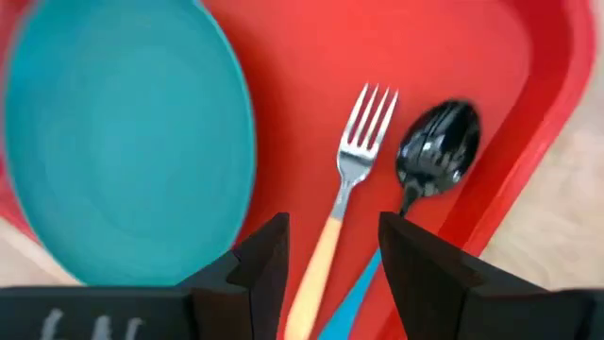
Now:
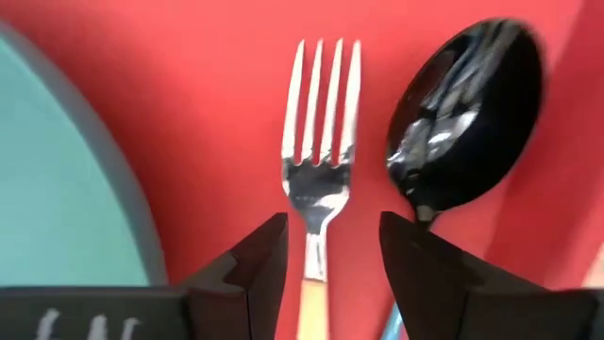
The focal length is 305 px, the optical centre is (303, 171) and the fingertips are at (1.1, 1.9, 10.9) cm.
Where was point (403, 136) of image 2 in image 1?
[409, 141]
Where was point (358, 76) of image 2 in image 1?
[392, 109]
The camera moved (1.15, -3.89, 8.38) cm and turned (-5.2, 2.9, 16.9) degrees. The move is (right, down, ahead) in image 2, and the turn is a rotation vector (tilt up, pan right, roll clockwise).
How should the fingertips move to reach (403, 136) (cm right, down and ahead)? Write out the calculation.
In image 1: (409, 141)
Lens distortion: small
Without the rotation = (409, 141) rotated by (5.2, -2.9, -16.9) degrees = (377, 86)
Disparity in y = 86 − 136 = -50 px
Pixels from centre = 86 − 171 = -85 px
Depth = (focal length × move down − pixels from centre × move ahead) / disparity = (305 × (-3.89) − (-85) × 8.38) / (-50) = (-1186.45 − (-712.3)) / (-50) = -474.15 / (-50) = 9.5 cm
Right of the camera = (x − centre x) × depth / focal length = (403 − 303) × 9.5 / 305 = 3.1 cm
Down from the camera = (y − centre y) × depth / focal length = (136 − 171) × 9.5 / 305 = -1.1 cm
From the fingertips = (right, down, depth) − fingertips = (3.1, -1.1, 9.5) − (1.1, 1.9, 10.9) = (2.0, -3.0, -1.4) cm
Between the fingers? no
